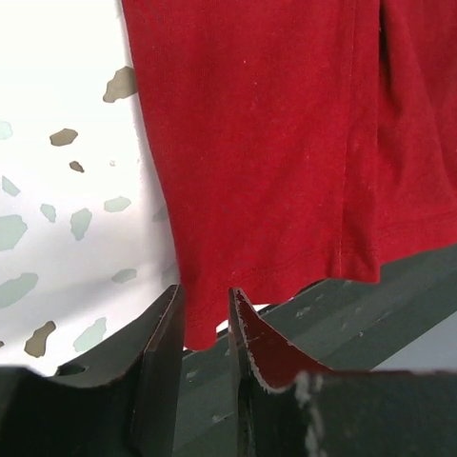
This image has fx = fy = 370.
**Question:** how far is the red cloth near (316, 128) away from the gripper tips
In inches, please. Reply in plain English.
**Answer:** The Euclidean distance from the gripper fingertips to the red cloth near (316, 128) is 4.1 inches.

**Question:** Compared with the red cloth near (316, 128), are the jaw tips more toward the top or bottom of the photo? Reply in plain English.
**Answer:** The jaw tips are closer to the bottom edge than the red cloth near (316, 128).

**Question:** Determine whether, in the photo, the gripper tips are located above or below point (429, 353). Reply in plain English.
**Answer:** In the photo, the gripper tips are above point (429, 353).

